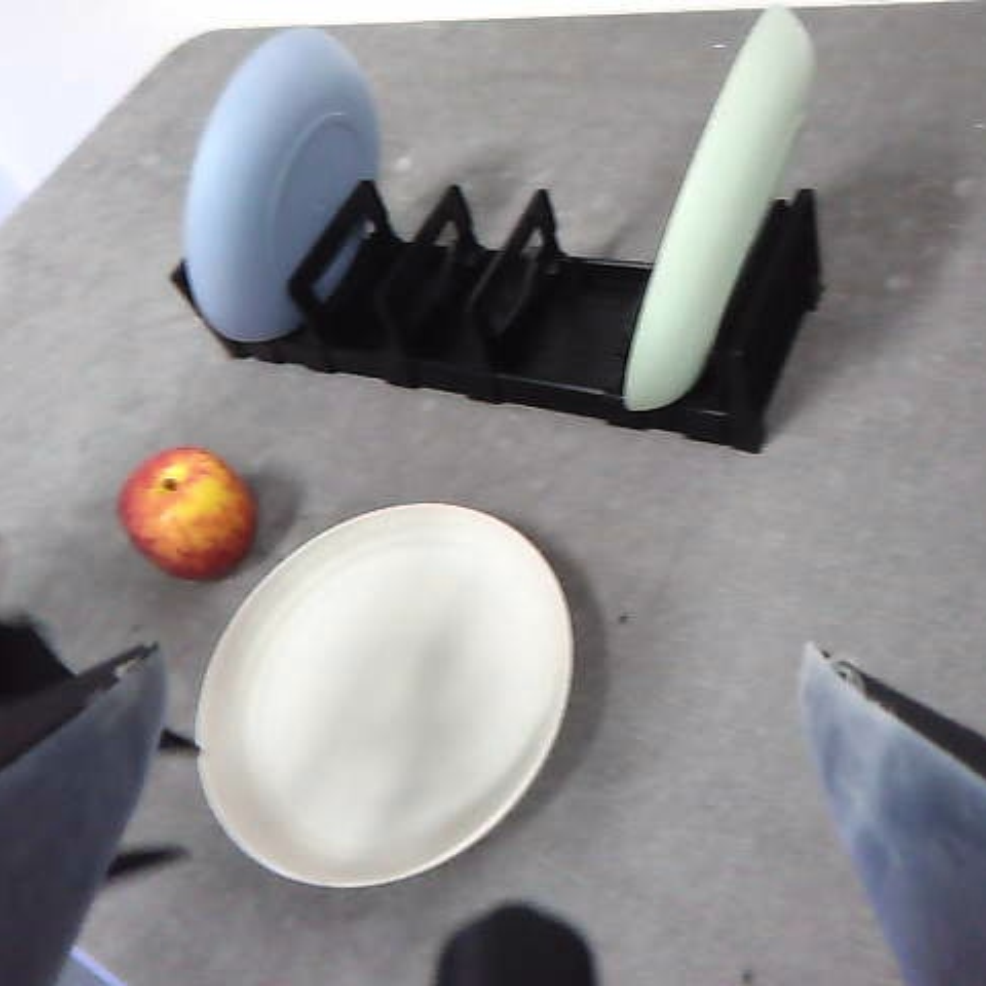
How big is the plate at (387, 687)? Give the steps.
Actual span ≈ 19.9 cm
Opposite edges: (237, 843), (534, 547)
Span in the image = sqrt((534 - 237)^2 + (843 - 547)^2) = 419 px
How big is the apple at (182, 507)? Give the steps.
Actual span ≈ 8.0 cm
Opposite edges: (140, 465), (238, 562)
Span in the image = sqrt((238 - 140)^2 + (562 - 465)^2) = 138 px
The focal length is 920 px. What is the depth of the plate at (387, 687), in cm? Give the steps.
Depth = focal length * actual span / span in the image = 920 * 19.9 / 419 = 43.7 cm
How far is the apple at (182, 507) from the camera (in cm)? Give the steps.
Depth = focal length * actual span / span in the image = 920 * 8.0 / 138 = 53.3 cm
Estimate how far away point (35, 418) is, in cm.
71.3
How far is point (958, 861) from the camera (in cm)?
8.2
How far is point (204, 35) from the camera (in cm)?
102.0
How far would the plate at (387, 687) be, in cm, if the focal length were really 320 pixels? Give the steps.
Depth = focal length * actual span / span in the image = 320 * 19.9 / 419 = 15.2 cm
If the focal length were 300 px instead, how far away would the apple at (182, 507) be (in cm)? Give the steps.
Depth = focal length * actual span / span in the image = 300 * 8.0 / 138 = 17.4 cm
